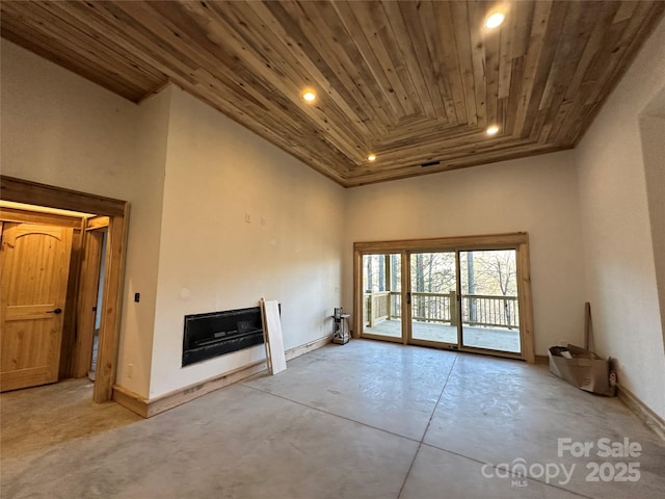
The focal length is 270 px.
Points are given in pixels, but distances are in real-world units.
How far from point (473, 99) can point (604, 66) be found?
115 centimetres

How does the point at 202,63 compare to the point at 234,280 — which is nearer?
the point at 202,63

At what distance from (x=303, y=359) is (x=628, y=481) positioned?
3.75 metres

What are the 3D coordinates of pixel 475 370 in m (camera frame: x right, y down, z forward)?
(2.16, 1.83, 4.12)

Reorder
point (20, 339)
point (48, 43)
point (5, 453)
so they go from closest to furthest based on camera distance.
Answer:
point (5, 453)
point (48, 43)
point (20, 339)

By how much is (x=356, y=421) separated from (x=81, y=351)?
3.89m

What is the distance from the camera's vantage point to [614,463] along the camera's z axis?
2080 millimetres

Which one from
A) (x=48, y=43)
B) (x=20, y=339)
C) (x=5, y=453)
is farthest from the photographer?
(x=20, y=339)

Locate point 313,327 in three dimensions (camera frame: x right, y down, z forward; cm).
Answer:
(-37, 151, 523)

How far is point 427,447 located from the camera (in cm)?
224

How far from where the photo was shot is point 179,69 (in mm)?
2803

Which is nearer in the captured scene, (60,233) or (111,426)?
(111,426)

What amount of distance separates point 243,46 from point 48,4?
144 centimetres

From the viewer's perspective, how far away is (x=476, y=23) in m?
2.22

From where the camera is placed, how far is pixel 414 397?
125 inches

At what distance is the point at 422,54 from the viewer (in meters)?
2.55

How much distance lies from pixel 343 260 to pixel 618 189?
4556 millimetres

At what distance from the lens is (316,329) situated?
532cm

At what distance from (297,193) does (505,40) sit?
3.47 meters

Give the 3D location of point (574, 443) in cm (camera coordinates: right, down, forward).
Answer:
(206, 165, 232)

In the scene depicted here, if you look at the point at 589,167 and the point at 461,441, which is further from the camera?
the point at 589,167

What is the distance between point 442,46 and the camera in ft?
8.07

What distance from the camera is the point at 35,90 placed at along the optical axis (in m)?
2.62
